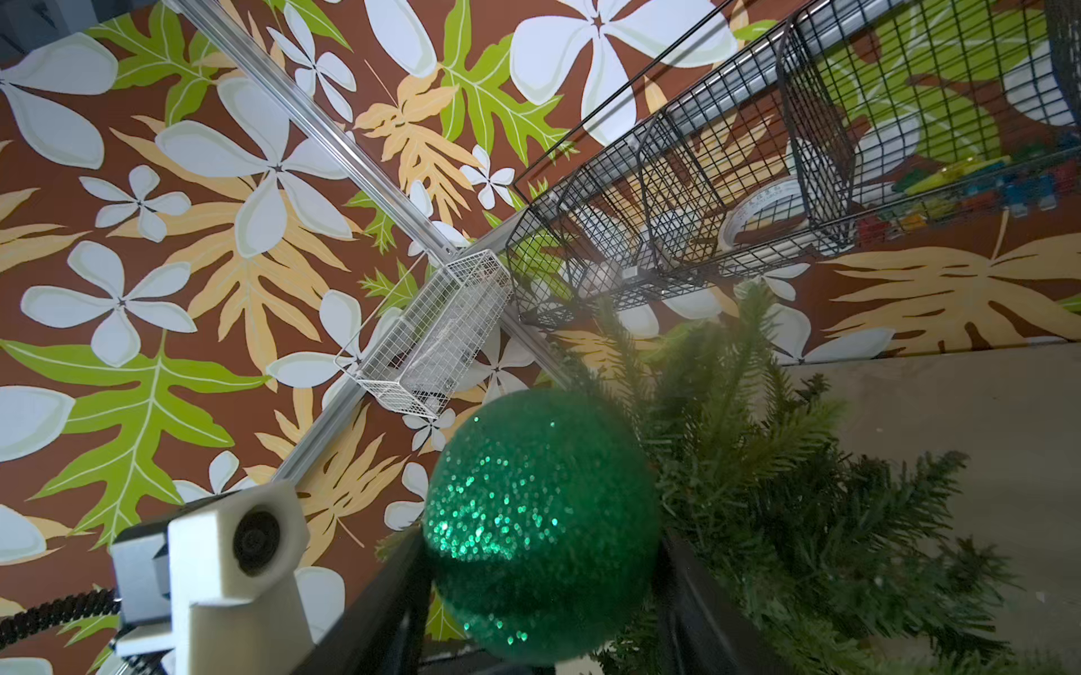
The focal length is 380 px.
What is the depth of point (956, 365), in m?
0.421
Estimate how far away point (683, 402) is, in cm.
18.9
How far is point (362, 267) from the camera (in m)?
0.670
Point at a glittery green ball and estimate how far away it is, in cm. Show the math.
Location: (542, 521)
Edges: (429, 552), (656, 499)
Apparent size = √((656 - 429)² + (552 - 499)²) = 233 px
Actual size ≈ 5.1 cm
Distance = focal length × actual size / apparent size = 380 × 5.1 / 233 = 8.3 cm
